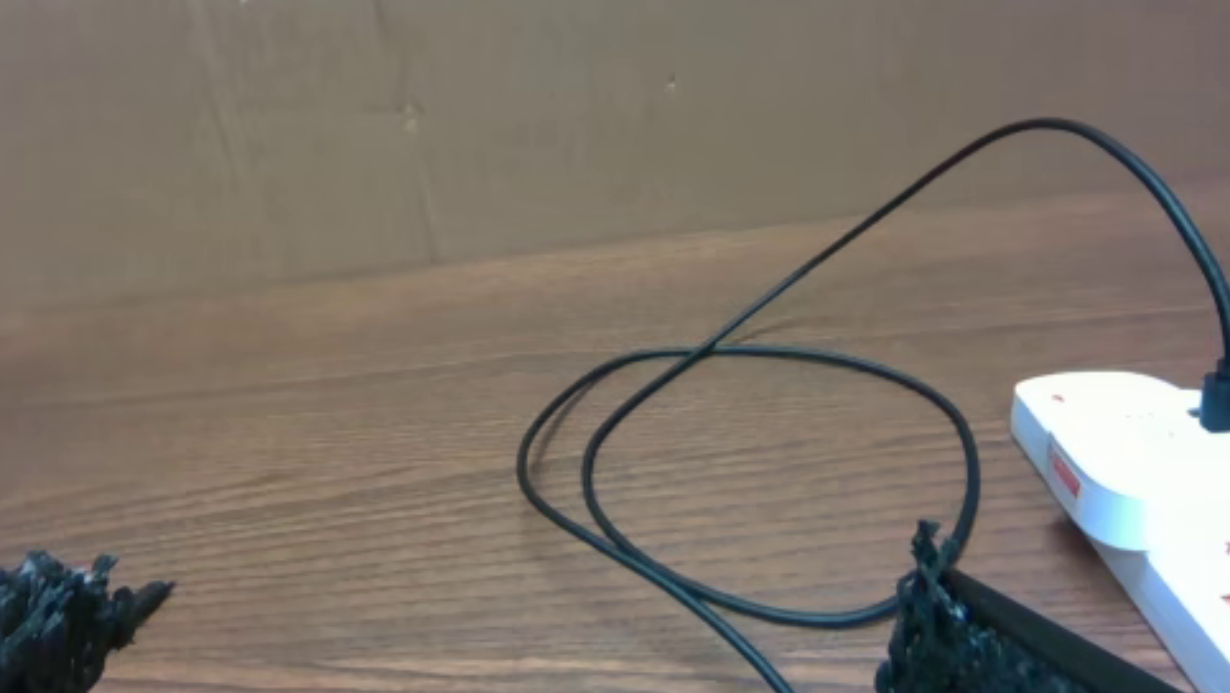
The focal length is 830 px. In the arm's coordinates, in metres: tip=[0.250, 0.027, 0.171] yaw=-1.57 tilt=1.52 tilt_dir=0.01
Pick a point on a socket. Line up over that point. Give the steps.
Socket: at (1175, 472)
Going straight down, the gripper lands: below the image
Error right in the image ≈ 0.192 m
Error up in the image ≈ 0.138 m
Image right, in the arm's axes = (cos(yaw), sin(yaw)) = (cos(-1.57), sin(-1.57)) = (0.001, -1.000)
Image up, in the arm's axes = (-sin(yaw), cos(yaw)) = (1.000, 0.001)
Move = error right * image right + error up * image up = 0.192 * (0.001, -1.000) + 0.138 * (1.000, 0.001) = (0.138, -0.192) m
Target = tip + move = (0.250, 0.027) + (0.138, -0.192) = (0.388, -0.165) m
Distance to move = sqrt(0.138^2 + (-0.192)^2) = 0.236 m
Lined up before moving (within 0.02 m)? 0.236 >= 0.02, so no
